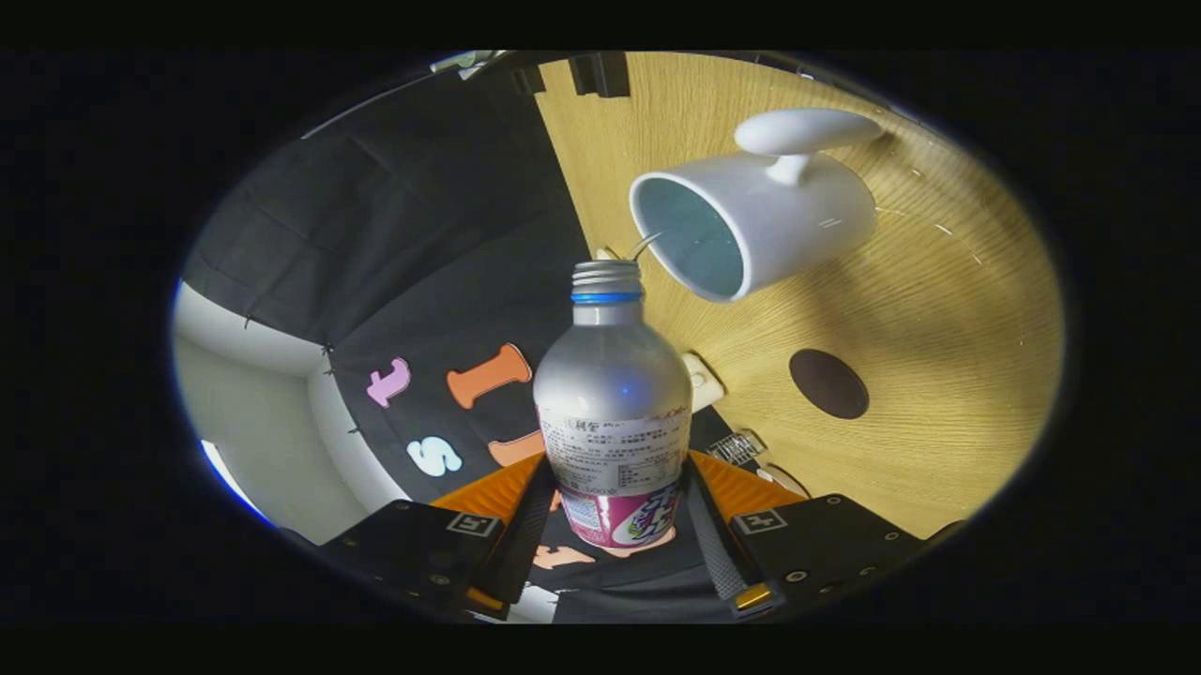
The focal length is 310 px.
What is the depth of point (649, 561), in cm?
73.6
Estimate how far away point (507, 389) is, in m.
0.765
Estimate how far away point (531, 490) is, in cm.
10.6
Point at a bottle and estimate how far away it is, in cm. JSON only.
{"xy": [611, 381], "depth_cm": 9.8}
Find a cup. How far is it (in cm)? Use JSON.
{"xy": [765, 209], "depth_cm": 7.0}
